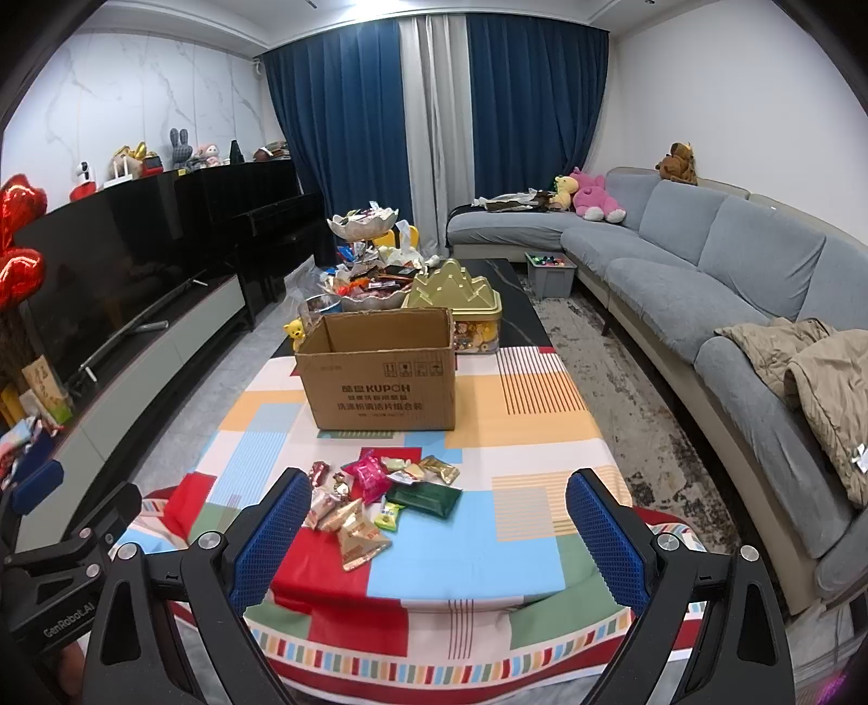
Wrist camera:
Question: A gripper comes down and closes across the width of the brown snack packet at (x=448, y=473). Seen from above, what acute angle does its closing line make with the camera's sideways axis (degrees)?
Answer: 53

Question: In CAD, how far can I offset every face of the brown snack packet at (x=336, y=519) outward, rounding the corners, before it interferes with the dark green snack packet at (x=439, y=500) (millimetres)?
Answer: 36

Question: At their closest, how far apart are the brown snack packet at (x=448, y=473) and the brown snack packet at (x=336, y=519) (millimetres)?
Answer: 108

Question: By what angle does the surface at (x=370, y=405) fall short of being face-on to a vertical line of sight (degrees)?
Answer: 89

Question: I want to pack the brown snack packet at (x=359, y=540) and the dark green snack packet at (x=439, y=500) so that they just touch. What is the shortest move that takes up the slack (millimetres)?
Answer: 40

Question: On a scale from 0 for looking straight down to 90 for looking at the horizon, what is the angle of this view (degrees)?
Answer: 59

